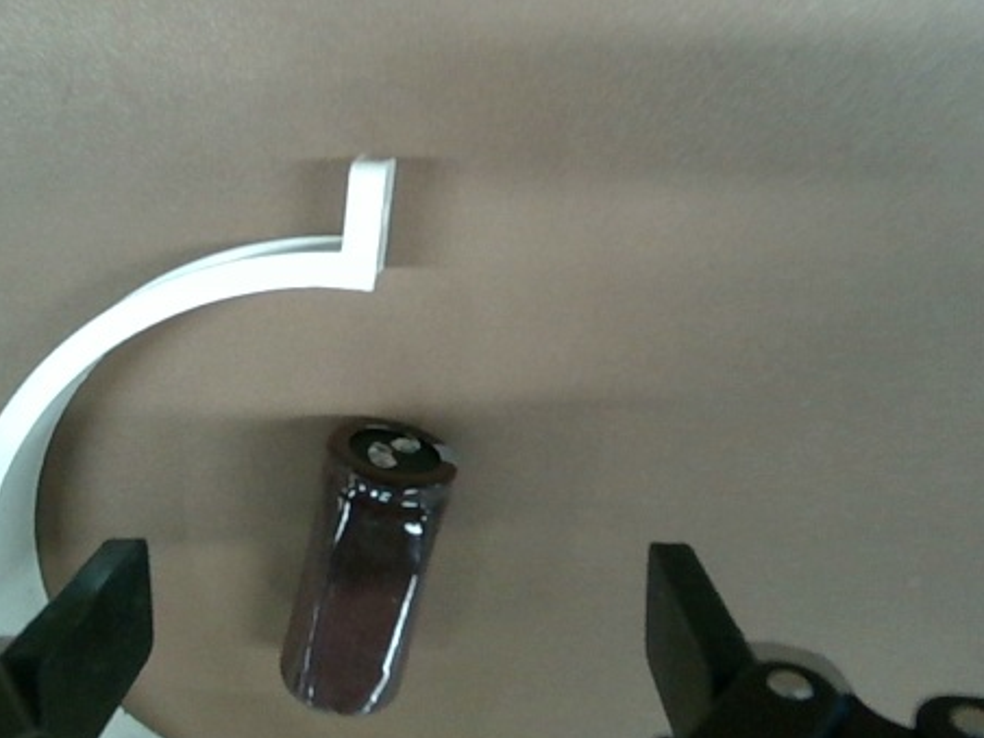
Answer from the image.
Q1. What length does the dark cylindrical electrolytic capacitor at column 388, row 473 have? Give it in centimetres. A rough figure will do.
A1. 7 cm

